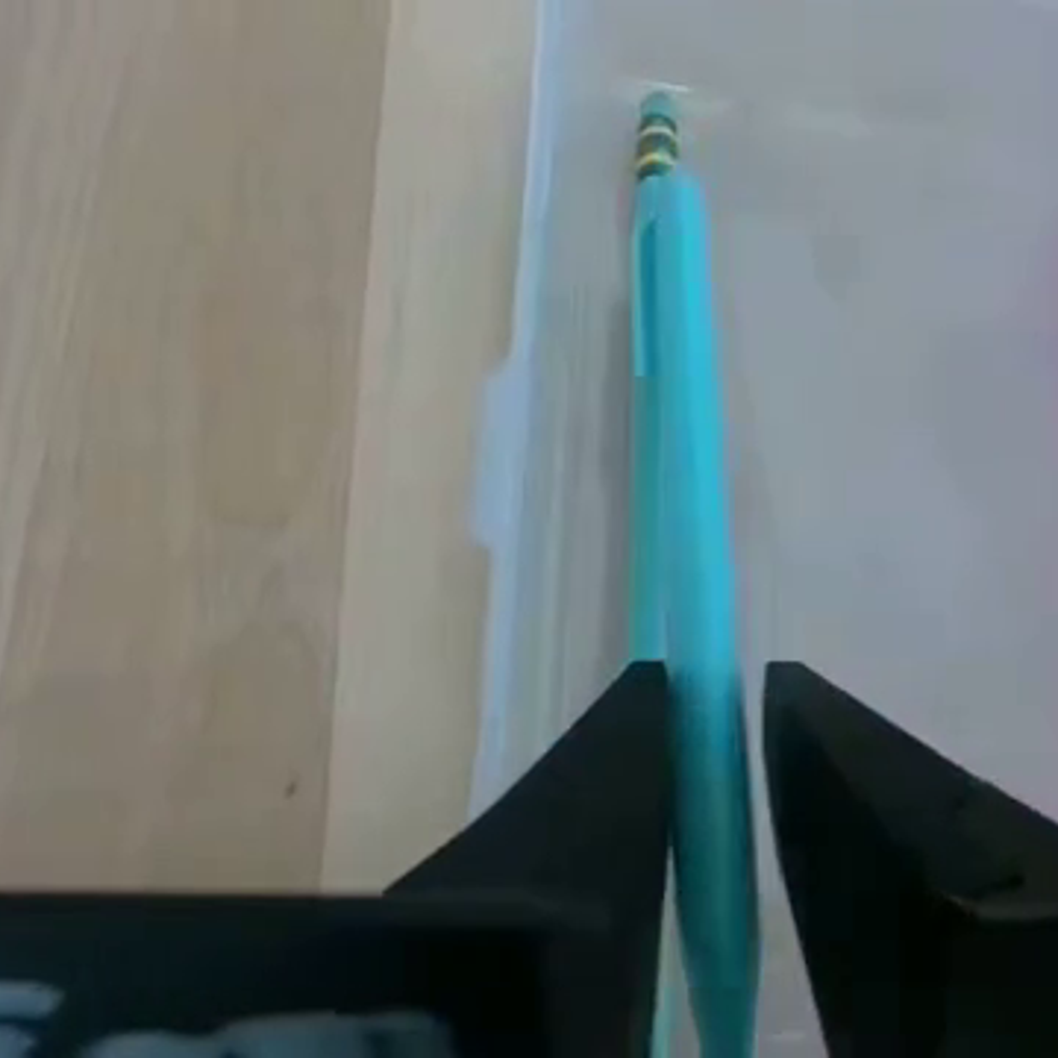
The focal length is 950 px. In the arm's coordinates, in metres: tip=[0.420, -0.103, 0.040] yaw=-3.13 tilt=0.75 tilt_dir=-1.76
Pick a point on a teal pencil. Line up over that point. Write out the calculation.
Teal pencil: at (677, 504)
Where the gripper would land: (713, 695)
Offset right in the image ~ -0.005 m
Offset up in the image ~ 0.022 m
Image right, in the arm's axes = (cos(yaw), sin(yaw)) = (cos(-3.13), sin(-3.13)) = (-1.000, -0.012)
Image up, in the arm's axes = (-sin(yaw), cos(yaw)) = (0.012, -1.000)
Move = offset right * image right + offset up * image up = -0.005 * (-1.000, -0.012) + 0.022 * (0.012, -1.000) = (0.005, -0.022) m
New position = tip + move = (0.420, -0.103) + (0.005, -0.022) = (0.425, -0.125) m
Length of the move = sqrt(0.005**2 + (-0.022)**2) = 0.023 m
Lined up already (within 0.02 m)? 0.023 >= 0.02, so no
